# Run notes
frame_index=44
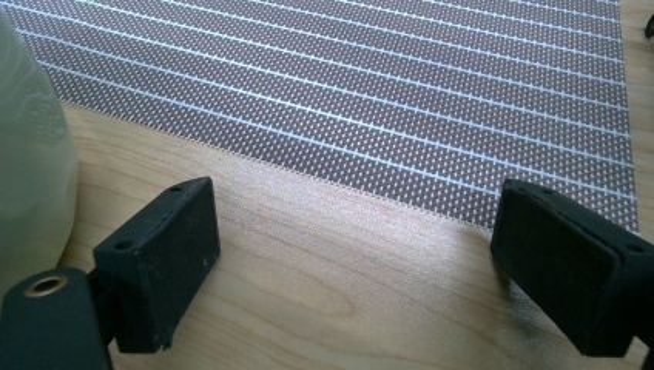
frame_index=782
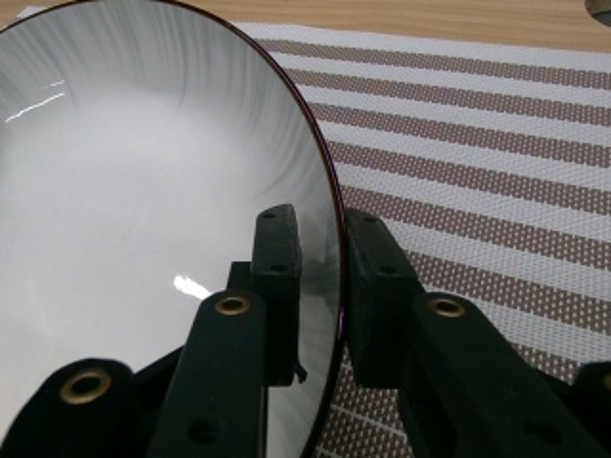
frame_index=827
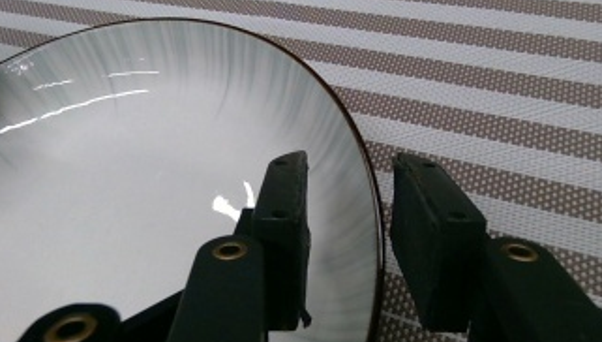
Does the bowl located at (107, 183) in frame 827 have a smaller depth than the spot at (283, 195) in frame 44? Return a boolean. False
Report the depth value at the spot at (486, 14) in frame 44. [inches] 5.8 in.
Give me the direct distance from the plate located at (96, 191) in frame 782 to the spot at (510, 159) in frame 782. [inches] 6.5 in.
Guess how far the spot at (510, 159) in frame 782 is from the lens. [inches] 6.7 in.
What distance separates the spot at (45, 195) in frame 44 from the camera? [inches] 3.1 in.
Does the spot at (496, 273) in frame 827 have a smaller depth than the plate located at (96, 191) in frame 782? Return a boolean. True
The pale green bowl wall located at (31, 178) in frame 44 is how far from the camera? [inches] 2.8 in.
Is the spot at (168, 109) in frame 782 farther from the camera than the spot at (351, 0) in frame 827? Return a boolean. False
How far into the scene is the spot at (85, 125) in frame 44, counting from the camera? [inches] 4.7 in.
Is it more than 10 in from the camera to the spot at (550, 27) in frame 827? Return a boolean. False
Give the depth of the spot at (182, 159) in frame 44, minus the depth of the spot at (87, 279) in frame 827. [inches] -0.9 in.
